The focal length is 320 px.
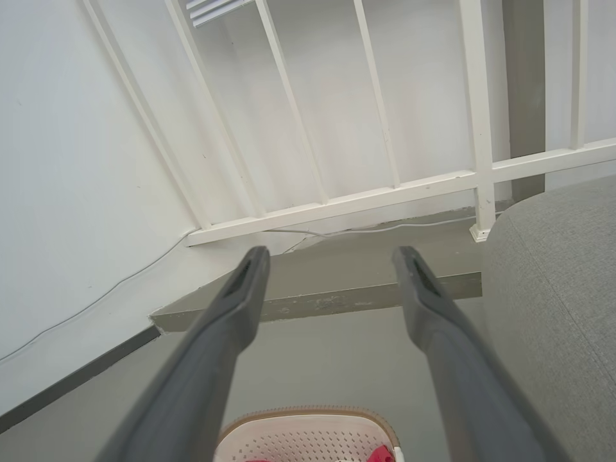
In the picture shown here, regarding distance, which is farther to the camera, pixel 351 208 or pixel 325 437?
pixel 351 208

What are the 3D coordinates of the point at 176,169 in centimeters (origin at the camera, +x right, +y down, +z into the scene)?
(-36.6, -17.5, 89.7)

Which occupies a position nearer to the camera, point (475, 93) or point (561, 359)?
point (561, 359)

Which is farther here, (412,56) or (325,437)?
(412,56)

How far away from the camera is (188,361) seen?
68mm

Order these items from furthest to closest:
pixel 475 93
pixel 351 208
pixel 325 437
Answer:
1. pixel 351 208
2. pixel 475 93
3. pixel 325 437

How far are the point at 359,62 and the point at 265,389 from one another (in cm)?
88.2

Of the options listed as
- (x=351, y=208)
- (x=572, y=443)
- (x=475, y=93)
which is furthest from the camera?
(x=351, y=208)

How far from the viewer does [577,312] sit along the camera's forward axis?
0.262 metres

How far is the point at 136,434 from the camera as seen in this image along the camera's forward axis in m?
0.055

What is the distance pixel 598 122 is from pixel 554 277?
66.1cm

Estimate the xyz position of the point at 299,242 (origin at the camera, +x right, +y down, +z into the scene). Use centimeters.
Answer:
(-2.6, 4.3, 113.3)

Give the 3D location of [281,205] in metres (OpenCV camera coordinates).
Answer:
(-0.091, -0.094, 1.146)

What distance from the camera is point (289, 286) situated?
89.7cm

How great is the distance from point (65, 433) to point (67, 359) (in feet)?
0.680

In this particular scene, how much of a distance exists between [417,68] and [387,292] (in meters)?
0.622

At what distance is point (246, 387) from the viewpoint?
72.2 cm

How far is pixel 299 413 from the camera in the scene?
0.468 metres

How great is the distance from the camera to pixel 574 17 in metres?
0.559

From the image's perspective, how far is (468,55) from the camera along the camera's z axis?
0.621m

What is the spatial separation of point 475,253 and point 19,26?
1184 millimetres

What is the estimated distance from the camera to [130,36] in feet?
2.623

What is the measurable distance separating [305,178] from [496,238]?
2.411 feet
